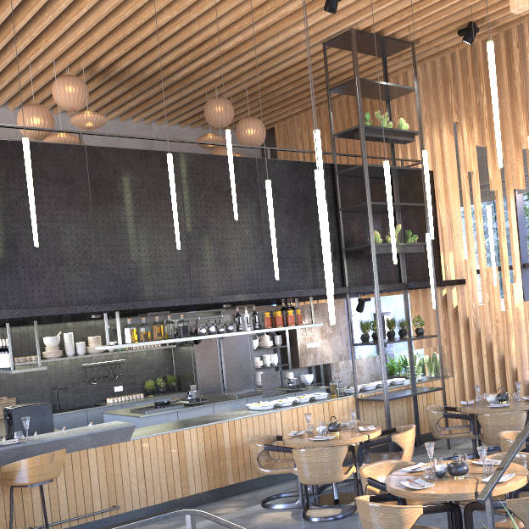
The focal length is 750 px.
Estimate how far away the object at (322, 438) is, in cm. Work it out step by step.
Edges: (308, 438), (334, 437)
Actual size ≈ 27.3 cm
Size in the image = √((334 − 308)² + (438 − 437)²) = 26 px
Depth = focal length × actual size / size in the image = 750 × 27.3 / 26 = 787.5 cm
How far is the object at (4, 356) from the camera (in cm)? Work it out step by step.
Edges: (3, 338), (4, 369)
Actual size ≈ 37.6 cm
Size in the image = √((4 − 3)² + (369 − 338)²) = 31 px
Depth = focal length × actual size / size in the image = 750 × 37.6 / 31 = 909.7 cm
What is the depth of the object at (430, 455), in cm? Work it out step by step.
Edges: (431, 441), (431, 467)
Actual size ≈ 20.2 cm
Size in the image = 467 − 441 = 26 px
Depth = focal length × actual size / size in the image = 750 × 20.2 / 26 = 582.7 cm
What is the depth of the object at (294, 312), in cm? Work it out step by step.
Edges: (295, 298), (295, 325)
Actual size ≈ 35.4 cm
Size in the image = 325 − 298 = 27 px
Depth = focal length × actual size / size in the image = 750 × 35.4 / 27 = 983.3 cm
